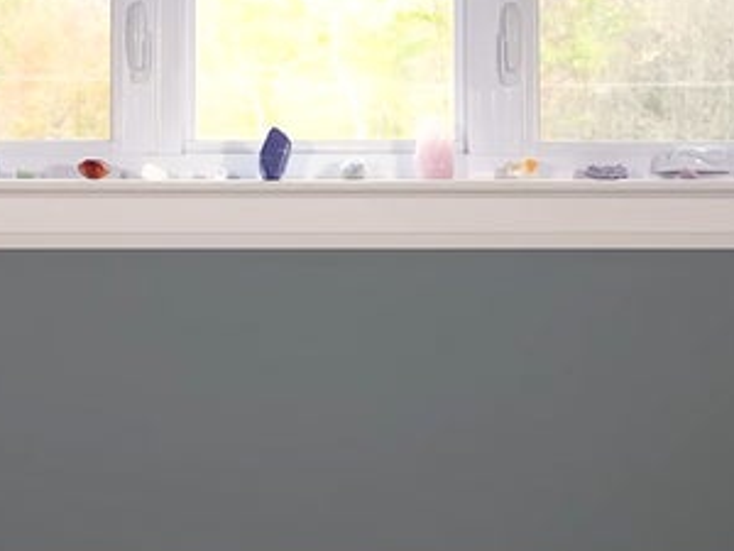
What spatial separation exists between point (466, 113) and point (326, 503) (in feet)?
2.59

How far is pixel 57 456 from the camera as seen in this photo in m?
3.82

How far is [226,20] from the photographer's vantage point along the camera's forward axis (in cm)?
399

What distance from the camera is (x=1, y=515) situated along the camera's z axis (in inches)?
150

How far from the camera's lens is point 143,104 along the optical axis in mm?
3955

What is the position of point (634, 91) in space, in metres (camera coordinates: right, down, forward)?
(0.51, -0.35, 4.01)

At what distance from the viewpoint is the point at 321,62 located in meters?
4.00

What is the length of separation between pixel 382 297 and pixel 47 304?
0.62 metres

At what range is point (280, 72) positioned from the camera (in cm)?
400

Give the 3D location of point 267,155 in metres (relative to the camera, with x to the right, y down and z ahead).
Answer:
(-0.18, -0.22, 3.85)

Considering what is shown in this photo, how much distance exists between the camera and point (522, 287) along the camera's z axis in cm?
385

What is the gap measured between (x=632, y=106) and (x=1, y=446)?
1.36 m

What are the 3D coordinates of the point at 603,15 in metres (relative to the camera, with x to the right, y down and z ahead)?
(0.45, -0.50, 4.01)

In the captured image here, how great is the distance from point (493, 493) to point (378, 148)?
70cm

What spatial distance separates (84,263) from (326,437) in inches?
21.6

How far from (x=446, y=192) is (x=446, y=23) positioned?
15.0 inches

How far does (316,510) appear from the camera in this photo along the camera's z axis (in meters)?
3.82

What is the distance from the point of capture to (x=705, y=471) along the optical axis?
3.84 meters
